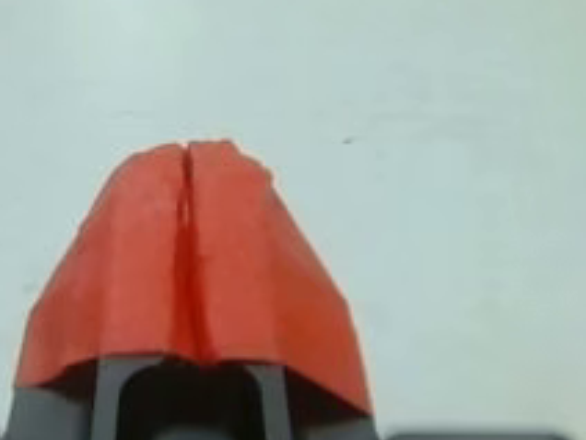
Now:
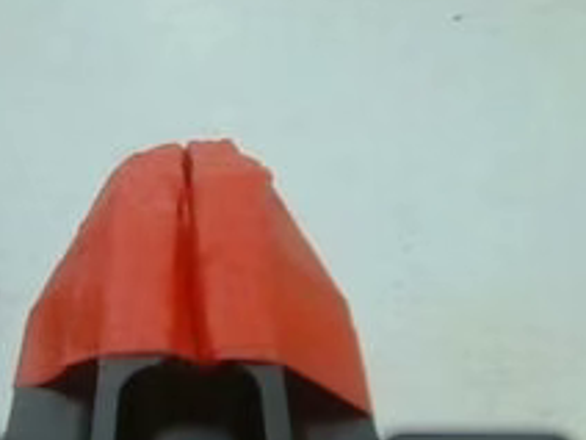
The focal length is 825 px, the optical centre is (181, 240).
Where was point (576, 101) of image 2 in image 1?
[448, 225]
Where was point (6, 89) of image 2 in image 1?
out of view
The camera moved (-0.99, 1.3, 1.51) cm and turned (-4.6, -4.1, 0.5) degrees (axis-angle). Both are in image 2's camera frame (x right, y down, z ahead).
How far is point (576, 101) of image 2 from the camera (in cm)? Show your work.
Match in image 1: (448, 225)
Lens distortion: small
Corrected for the turn = (448, 225) rotated by (4.6, 4.1, -0.5) degrees = (516, 155)
Disparity in x = 516 - 576 = -60 px
Pixels from centre = 516 - 181 = 335 px
Depth = (focal length * move right - pixels from centre * move ahead) / disparity = (825 * (-0.99) - 335 * 1.51) / (-60) = (-816.75 - 505.85) / (-60) = -1322.6 / (-60) = 22.0 cm
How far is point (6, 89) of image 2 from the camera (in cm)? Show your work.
Match in image 1: out of view, so can't triangulate
Depth ~ 28.0 cm
